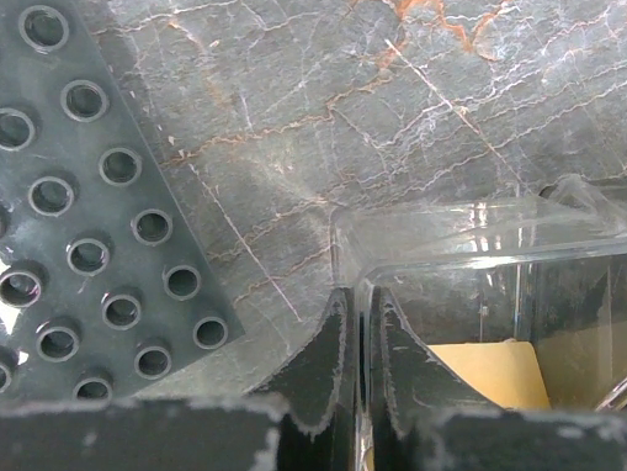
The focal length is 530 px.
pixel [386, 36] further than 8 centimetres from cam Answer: Yes.
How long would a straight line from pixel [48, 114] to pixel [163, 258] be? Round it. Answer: Roughly 4 centimetres in a straight line.
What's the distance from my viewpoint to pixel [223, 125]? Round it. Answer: Somewhere near 16 centimetres.
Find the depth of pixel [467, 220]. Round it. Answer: Pixel [467, 220] sits about 18 centimetres away.
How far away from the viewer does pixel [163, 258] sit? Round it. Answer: Approximately 14 centimetres.
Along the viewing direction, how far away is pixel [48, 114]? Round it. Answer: Depth: 12 centimetres.
